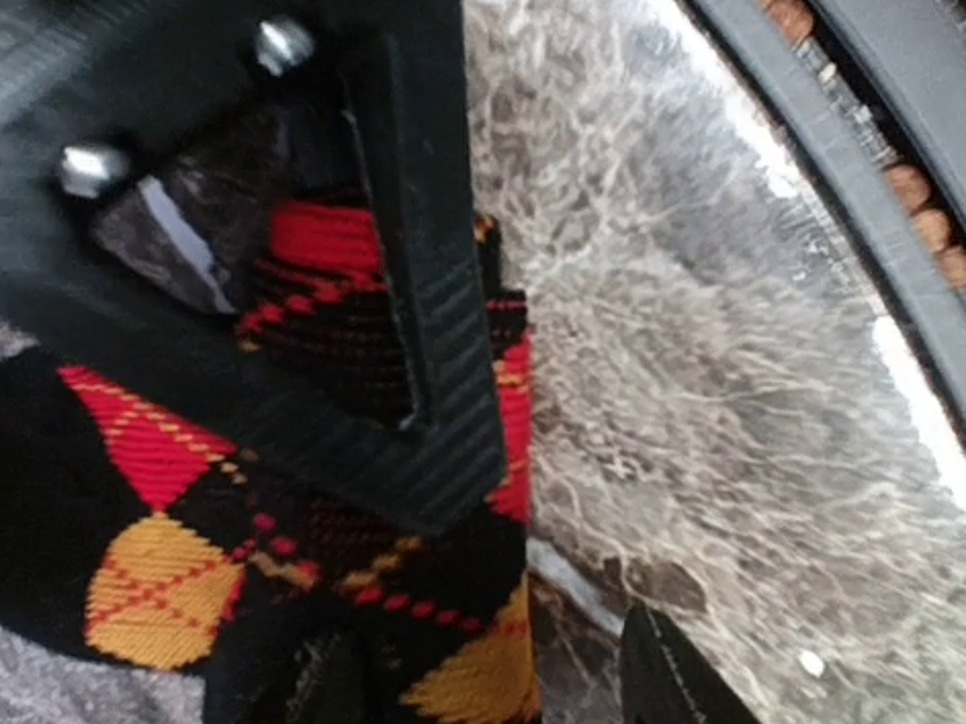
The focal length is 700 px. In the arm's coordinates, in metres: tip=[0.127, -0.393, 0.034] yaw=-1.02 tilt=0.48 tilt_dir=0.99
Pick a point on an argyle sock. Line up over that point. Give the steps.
Argyle sock: at (109, 528)
Where the gripper would land: (493, 648)
Error right in the image: about -0.083 m
Error up in the image: about 0.005 m
Image right, in the arm's axes = (cos(yaw), sin(yaw)) = (cos(-1.02), sin(-1.02)) = (0.523, -0.852)
Image up, in the arm's axes = (-sin(yaw), cos(yaw)) = (0.852, 0.523)
Move = error right * image right + error up * image up = -0.083 * (0.523, -0.852) + 0.005 * (0.852, 0.523) = (-0.039, 0.073) m
Goal = tip + move = (0.127, -0.393) + (-0.039, 0.073) = (0.088, -0.320) m
Distance to move = sqrt((-0.039)^2 + 0.073^2) = 0.083 m
Lined up before the move (within 0.02 m)? 0.083 >= 0.02, so no
